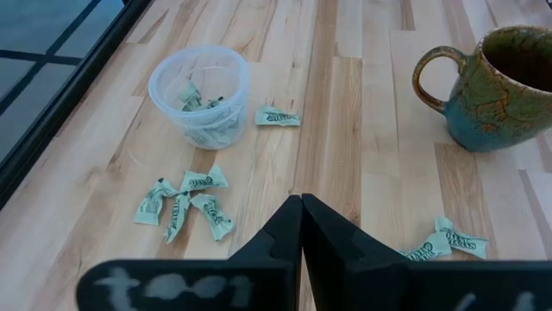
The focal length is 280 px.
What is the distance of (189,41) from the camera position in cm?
46.0

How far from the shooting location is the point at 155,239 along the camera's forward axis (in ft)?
0.945

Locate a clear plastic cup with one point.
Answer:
[200, 93]

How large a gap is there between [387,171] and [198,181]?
0.706 feet

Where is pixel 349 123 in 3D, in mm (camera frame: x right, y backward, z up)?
(92, -360, 45)

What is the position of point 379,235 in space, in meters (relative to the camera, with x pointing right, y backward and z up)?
(0.103, -0.284, -0.078)

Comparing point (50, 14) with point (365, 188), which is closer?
point (365, 188)

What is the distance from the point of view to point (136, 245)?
11.24 inches

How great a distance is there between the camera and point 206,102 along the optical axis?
0.364 m

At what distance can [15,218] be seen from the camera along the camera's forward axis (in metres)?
0.306

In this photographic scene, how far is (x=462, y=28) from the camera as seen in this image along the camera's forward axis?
0.457 meters

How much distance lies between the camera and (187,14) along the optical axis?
0.504m

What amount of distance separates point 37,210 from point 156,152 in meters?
0.140

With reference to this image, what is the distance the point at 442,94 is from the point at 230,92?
289 millimetres

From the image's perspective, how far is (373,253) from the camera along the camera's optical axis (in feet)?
0.202

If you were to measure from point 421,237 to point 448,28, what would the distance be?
0.367m

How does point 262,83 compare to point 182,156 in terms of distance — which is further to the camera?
point 262,83

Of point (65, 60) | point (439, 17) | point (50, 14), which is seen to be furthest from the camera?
point (50, 14)
